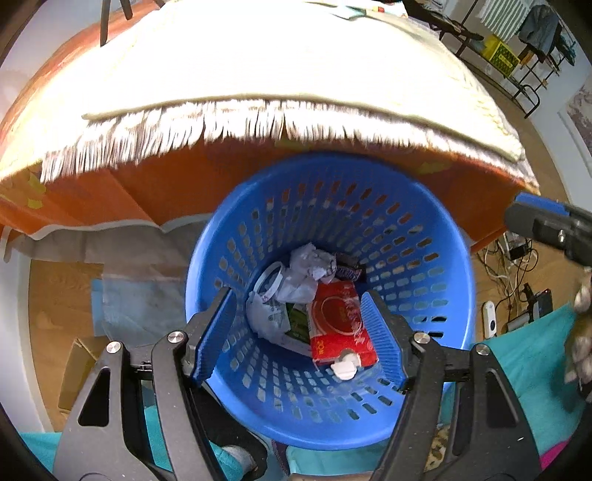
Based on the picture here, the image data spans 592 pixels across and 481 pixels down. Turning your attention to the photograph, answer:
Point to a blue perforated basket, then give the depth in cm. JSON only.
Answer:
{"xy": [426, 266], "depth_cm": 23.2}

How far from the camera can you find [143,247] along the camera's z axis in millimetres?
377

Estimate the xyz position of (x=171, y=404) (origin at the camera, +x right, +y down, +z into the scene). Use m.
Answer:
(-0.035, 0.048, 0.043)

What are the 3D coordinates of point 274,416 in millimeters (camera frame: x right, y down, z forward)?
(-16, 138, 131)

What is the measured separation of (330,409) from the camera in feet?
0.555

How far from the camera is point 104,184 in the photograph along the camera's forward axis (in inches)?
5.98

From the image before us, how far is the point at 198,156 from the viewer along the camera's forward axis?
0.141 metres

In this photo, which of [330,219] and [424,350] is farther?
[330,219]

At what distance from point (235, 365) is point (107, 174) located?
19.6cm

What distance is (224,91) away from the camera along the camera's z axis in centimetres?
12.5

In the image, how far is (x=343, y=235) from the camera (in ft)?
1.098

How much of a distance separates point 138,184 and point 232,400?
19.1 centimetres

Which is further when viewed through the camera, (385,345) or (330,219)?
(330,219)

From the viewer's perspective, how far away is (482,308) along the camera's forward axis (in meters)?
0.457

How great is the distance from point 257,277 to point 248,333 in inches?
3.69

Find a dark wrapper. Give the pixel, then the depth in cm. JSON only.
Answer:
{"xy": [348, 268], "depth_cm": 36.5}

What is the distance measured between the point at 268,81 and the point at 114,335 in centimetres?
50.0

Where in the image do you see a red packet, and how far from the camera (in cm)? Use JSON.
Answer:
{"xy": [340, 326], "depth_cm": 29.2}

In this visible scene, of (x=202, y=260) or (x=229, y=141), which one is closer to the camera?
(x=229, y=141)

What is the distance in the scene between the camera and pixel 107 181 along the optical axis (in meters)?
0.148
